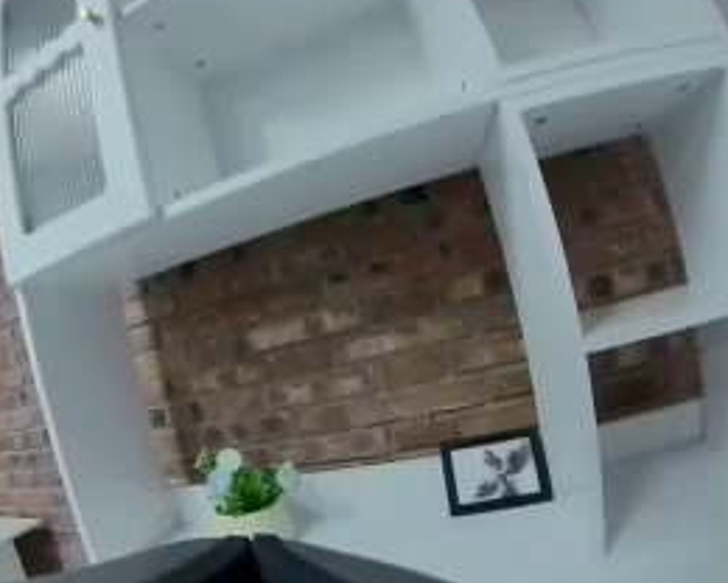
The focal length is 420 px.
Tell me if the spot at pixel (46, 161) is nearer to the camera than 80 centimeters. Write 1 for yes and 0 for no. 1
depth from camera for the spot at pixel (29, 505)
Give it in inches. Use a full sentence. The camera is separated from the spot at pixel (29, 505) by 34.3 inches.
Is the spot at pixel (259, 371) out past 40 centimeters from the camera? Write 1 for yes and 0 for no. 1
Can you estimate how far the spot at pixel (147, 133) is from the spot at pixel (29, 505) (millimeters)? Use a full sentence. The vector from the spot at pixel (29, 505) to the spot at pixel (147, 133) has a length of 1129 millimeters.
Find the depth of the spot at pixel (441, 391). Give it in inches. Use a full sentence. The range from the camera to the spot at pixel (441, 391) is 28.9 inches.
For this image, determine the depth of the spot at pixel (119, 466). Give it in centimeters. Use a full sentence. The z-distance from the camera to the spot at pixel (119, 466) is 61.3 centimeters.
